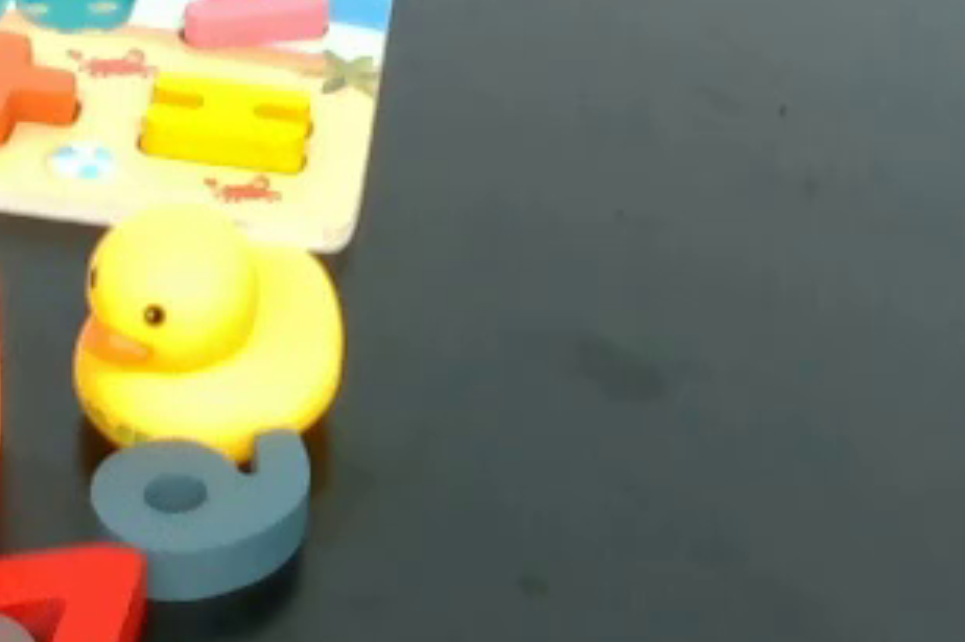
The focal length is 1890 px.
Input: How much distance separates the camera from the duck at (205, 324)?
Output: Roughly 0.261 metres
